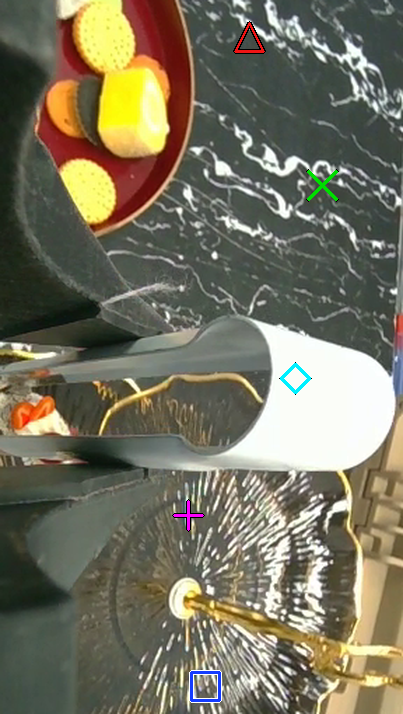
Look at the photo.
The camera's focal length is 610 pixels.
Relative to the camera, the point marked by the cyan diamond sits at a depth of 0.084 meters.
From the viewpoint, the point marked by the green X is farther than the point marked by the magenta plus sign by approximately 0.407 meters.
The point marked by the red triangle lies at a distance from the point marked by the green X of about 0.150 meters.
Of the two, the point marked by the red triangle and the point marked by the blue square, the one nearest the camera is the point marked by the blue square.
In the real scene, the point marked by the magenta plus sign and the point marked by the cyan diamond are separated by 0.168 meters, point to point.
